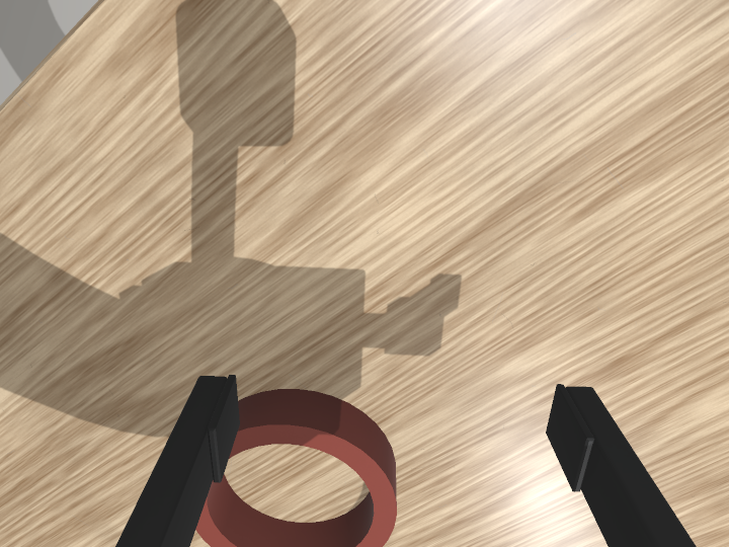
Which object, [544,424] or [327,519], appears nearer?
[544,424]

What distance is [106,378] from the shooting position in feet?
0.781

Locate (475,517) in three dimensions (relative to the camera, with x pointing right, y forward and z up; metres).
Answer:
(0.057, 0.266, -0.125)

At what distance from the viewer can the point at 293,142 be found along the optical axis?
7.47 inches

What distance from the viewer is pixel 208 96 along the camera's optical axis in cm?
18.4

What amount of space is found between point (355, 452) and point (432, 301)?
0.235 ft

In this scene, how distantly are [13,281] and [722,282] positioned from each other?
11.44 inches

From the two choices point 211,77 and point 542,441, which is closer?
point 211,77

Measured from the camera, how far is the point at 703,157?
7.34 inches

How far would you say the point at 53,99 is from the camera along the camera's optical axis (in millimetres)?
187

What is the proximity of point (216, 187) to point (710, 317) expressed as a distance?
0.206 meters

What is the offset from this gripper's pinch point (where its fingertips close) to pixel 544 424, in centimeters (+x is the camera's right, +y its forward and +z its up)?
(7.6, 11.4, -3.8)

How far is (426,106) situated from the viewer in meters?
0.183

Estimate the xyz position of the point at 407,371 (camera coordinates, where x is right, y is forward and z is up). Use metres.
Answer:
(0.019, 0.230, -0.043)

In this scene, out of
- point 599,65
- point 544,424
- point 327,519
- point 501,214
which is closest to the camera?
point 599,65

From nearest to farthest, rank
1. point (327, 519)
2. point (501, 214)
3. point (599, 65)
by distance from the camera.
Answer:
point (599, 65)
point (501, 214)
point (327, 519)

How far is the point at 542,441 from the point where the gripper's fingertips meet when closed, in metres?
0.148

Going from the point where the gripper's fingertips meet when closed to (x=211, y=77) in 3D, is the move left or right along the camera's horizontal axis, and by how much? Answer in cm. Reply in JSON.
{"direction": "left", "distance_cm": 6.1}

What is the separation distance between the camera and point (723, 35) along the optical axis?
0.170 m

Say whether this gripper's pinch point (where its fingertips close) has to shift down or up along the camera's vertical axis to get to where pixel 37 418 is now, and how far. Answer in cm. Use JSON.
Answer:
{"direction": "down", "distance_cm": 3.8}

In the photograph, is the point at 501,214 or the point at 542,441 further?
the point at 542,441

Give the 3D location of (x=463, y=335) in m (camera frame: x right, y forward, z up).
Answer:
(0.042, 0.221, -0.027)

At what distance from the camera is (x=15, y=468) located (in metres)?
0.264

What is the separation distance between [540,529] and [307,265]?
0.186 meters

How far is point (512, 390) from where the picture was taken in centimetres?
23.2

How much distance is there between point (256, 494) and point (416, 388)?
105 millimetres

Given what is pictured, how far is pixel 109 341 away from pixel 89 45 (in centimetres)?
12.2
